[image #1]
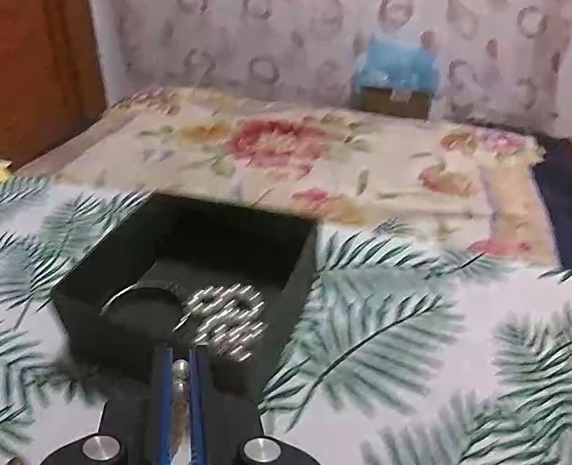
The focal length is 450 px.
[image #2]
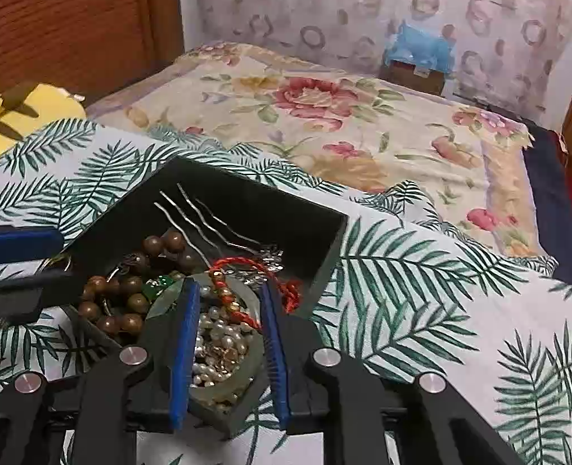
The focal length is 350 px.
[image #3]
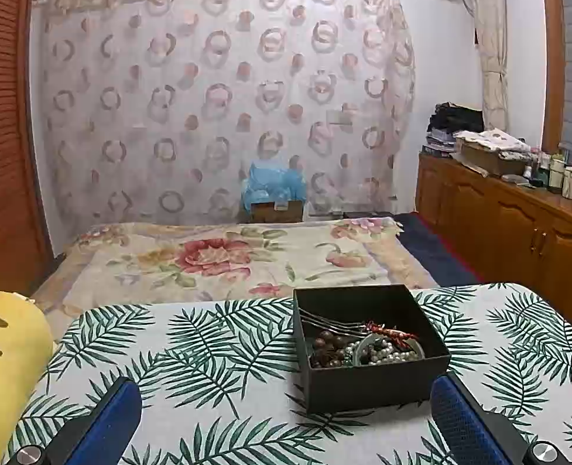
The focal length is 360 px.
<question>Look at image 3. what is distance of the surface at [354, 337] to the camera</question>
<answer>35.3 centimetres.</answer>
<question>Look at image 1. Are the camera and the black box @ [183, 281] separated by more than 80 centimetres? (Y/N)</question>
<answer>N.</answer>
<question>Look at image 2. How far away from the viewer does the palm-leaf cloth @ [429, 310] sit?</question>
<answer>22.2 centimetres.</answer>
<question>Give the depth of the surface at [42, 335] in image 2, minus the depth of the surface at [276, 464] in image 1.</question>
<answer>10.8 centimetres.</answer>
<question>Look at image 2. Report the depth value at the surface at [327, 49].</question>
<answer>182.3 centimetres.</answer>
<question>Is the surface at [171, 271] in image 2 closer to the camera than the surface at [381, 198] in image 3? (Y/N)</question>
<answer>Y.</answer>
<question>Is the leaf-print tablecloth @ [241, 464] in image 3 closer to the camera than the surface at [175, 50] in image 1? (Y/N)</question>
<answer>Y.</answer>
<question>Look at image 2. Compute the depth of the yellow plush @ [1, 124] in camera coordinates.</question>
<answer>49.2 centimetres.</answer>
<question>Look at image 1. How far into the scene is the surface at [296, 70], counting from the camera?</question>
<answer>207.6 centimetres.</answer>
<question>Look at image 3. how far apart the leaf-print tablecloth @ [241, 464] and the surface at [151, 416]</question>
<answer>9.8 centimetres.</answer>
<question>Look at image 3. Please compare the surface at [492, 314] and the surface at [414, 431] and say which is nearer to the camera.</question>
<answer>The surface at [414, 431].</answer>
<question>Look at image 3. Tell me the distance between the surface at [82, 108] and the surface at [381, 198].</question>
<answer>198.9 centimetres.</answer>
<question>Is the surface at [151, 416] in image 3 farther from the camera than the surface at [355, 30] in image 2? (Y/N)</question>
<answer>N.</answer>
